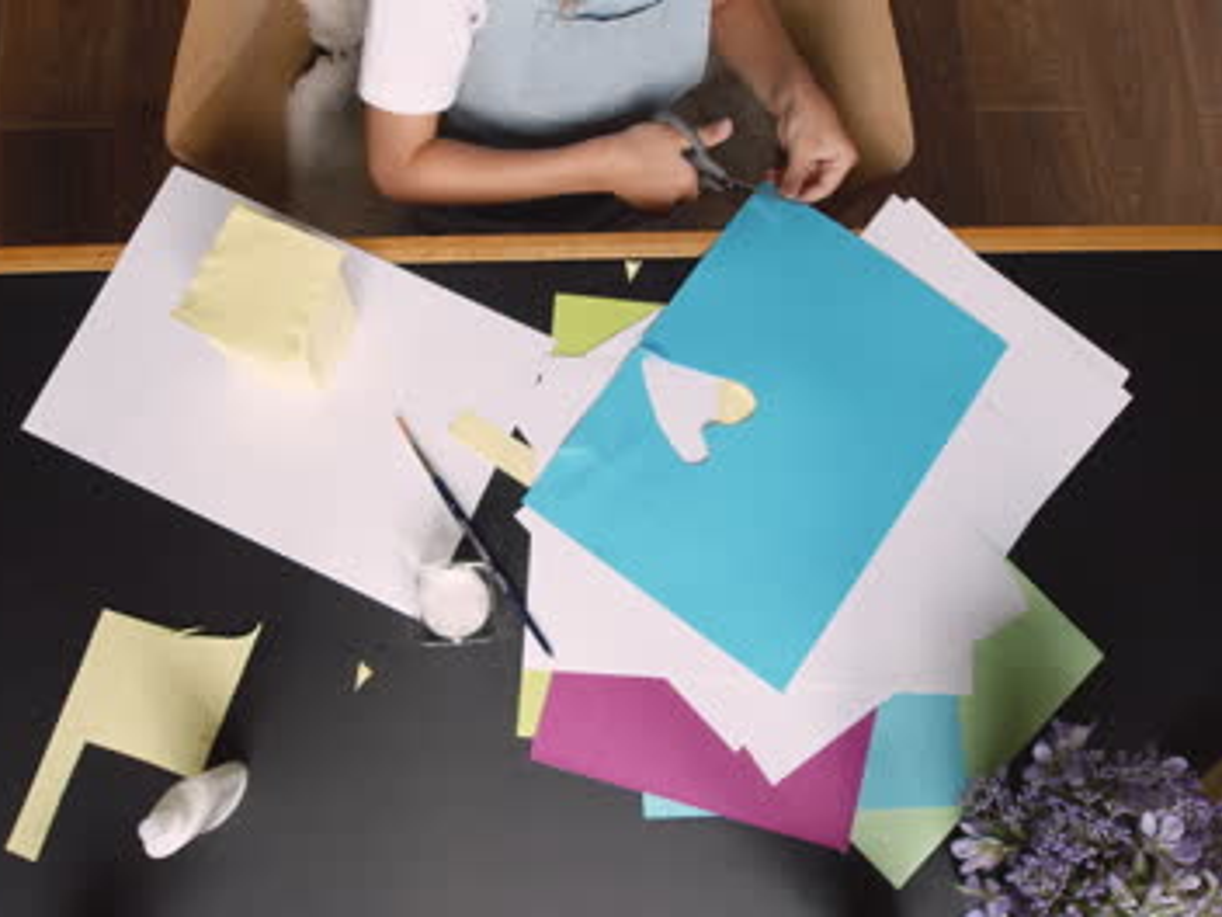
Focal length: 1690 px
How far is the light green paper at (x=991, y=724) from me, looking through this camera in metres? Answer: 1.18 m
How far is the spot at (x=765, y=387) from me, looking through this camera in metres? Answer: 1.24 m
How far is the scissors at (x=702, y=158) from me, looking through this camera in metres? Answer: 1.36 m
